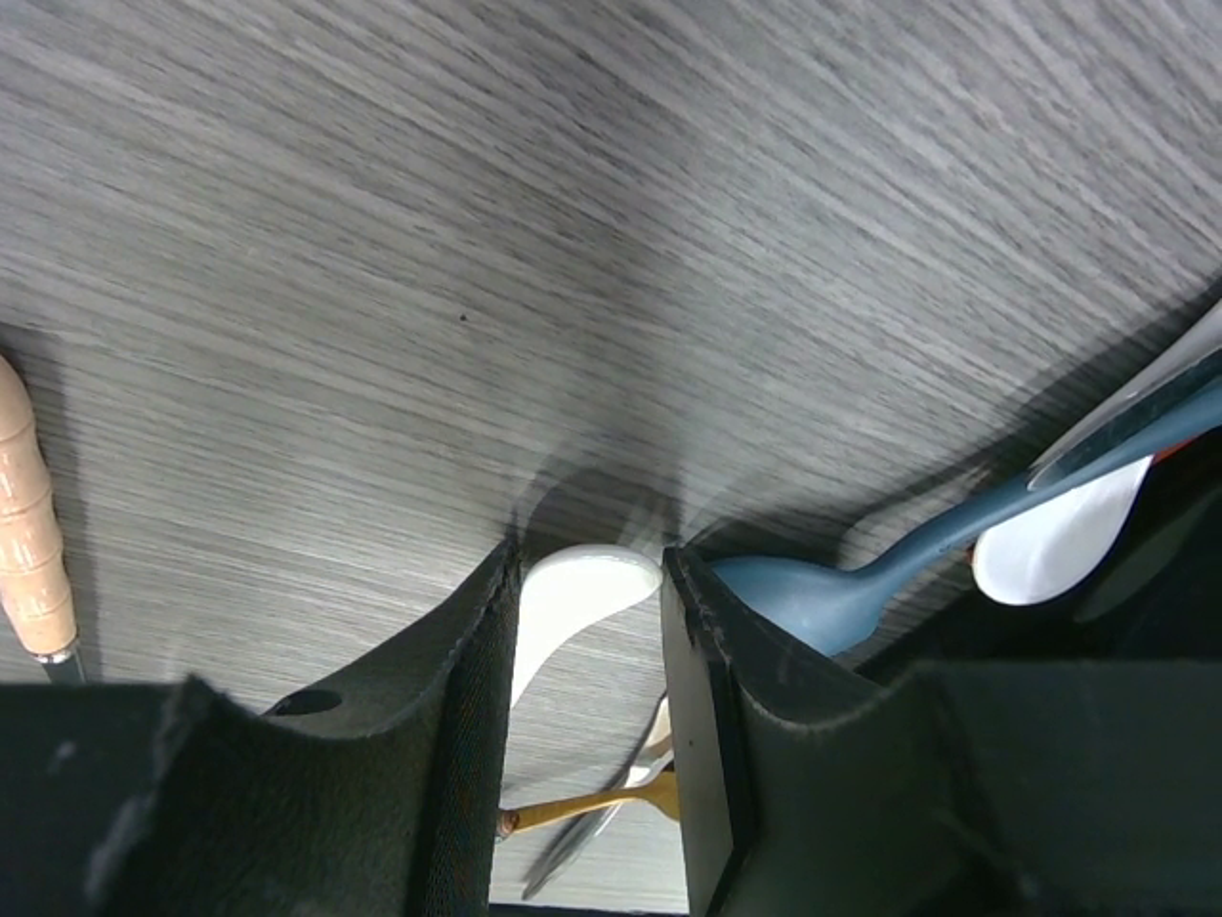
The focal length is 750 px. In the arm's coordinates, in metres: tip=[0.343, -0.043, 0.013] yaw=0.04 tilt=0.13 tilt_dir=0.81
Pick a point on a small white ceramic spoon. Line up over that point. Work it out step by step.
Small white ceramic spoon: pixel (583, 583)
Going straight down, the gripper lands at: (595, 554)
Error right in the picture ≈ -0.002 m
Error up in the picture ≈ -0.004 m
Picture right, in the arm's axes = (cos(yaw), sin(yaw)) = (cos(0.04), sin(0.04)) = (0.999, 0.040)
Picture up, in the arm's axes = (-sin(yaw), cos(yaw)) = (-0.040, 0.999)
Move = error right * picture right + error up * picture up = -0.002 * (0.999, 0.040) + (-0.004) * (-0.040, 0.999) = (-0.002, -0.004) m
Target = tip + move = (0.343, -0.043) + (-0.002, -0.004) = (0.341, -0.047) m
Length of the move = sqrt((-0.002)^2 + (-0.004)^2) = 0.004 m
Already lined up (within 0.02 m)? 0.004 < 0.02, so yes
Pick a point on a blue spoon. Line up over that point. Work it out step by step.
Blue spoon: pixel (829, 606)
Going straight down, the gripper lands at: (595, 554)
Error right in the picture ≈ 0.045 m
Error up in the picture ≈ -0.004 m
Picture right, in the arm's axes = (cos(yaw), sin(yaw)) = (cos(0.04), sin(0.04)) = (0.999, 0.040)
Picture up, in the arm's axes = (-sin(yaw), cos(yaw)) = (-0.040, 0.999)
Move = error right * picture right + error up * picture up = 0.045 * (0.999, 0.040) + (-0.004) * (-0.040, 0.999) = (0.045, -0.002) m
Target = tip + move = (0.343, -0.043) + (0.045, -0.002) = (0.388, -0.045) m
Length of the move = sqrt(0.045^2 + (-0.002)^2) = 0.045 m
Already lined up (within 0.02 m)? 0.045 >= 0.02, so no
